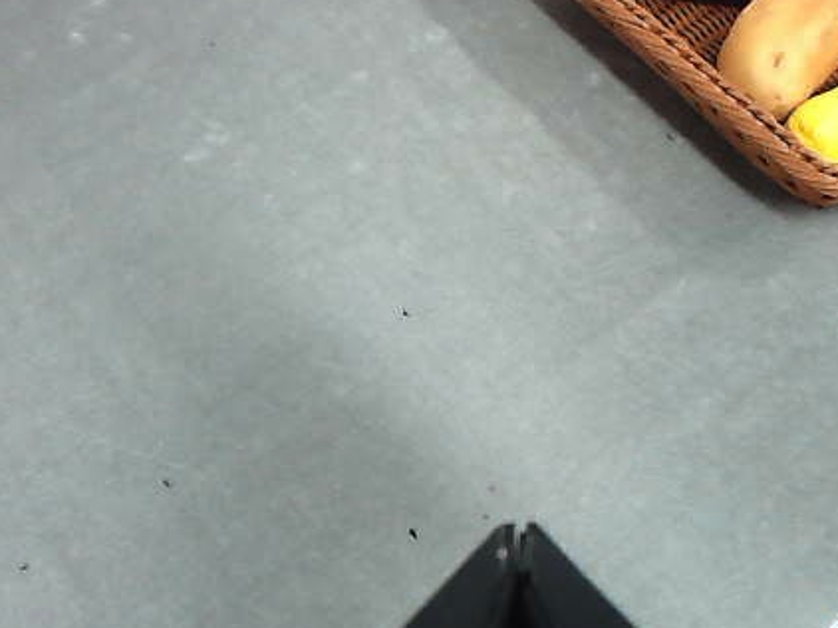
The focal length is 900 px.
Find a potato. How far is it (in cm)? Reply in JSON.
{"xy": [787, 42], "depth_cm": 47.9}
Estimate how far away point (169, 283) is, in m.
0.490
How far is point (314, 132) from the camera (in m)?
0.535
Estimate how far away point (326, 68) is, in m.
0.557
